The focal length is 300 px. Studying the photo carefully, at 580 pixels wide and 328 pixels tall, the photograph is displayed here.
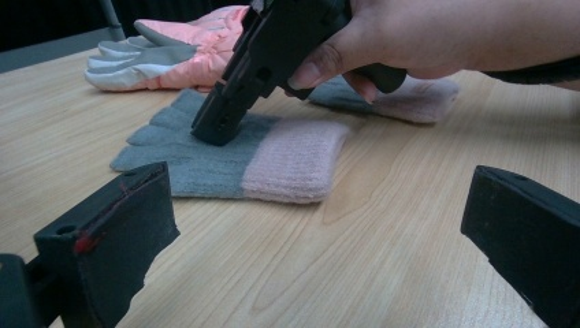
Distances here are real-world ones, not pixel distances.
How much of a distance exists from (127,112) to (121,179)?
237 millimetres

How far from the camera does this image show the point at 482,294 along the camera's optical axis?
0.13 metres

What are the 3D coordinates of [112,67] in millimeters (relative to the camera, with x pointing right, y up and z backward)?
(-188, 103, -312)

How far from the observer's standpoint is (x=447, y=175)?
19.4cm

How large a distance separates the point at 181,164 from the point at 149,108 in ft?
0.39

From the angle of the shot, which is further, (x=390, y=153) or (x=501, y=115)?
(x=501, y=115)

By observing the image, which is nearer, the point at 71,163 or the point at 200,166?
the point at 200,166

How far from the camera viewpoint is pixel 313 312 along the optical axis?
0.418ft

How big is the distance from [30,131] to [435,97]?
0.35m

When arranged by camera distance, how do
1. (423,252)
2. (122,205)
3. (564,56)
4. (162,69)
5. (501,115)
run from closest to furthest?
(122,205), (423,252), (564,56), (501,115), (162,69)

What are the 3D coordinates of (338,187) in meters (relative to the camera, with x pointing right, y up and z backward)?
(0.031, -0.015, -0.188)

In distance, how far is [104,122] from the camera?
0.880ft

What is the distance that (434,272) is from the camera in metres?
0.14

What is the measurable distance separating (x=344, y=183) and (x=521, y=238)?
122mm

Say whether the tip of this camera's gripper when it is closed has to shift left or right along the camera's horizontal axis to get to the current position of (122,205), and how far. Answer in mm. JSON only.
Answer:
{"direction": "left", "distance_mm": 49}

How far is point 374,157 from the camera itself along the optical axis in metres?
0.21

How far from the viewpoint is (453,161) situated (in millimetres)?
205

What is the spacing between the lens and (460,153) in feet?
0.69

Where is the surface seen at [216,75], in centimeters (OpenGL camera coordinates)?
(-7.0, 8.5, -28.5)

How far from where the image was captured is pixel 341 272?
0.464 ft

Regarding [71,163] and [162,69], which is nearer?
[71,163]

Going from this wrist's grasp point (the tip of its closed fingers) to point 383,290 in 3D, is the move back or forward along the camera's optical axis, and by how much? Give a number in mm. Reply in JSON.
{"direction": "forward", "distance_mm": 20}

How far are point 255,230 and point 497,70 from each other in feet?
0.61

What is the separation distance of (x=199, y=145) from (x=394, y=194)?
139 millimetres

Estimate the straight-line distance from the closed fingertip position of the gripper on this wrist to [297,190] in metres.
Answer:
0.06

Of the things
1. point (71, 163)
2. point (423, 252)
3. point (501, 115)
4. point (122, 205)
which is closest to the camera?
point (122, 205)

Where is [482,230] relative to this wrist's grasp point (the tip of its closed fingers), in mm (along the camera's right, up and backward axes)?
(45, -11, 30)
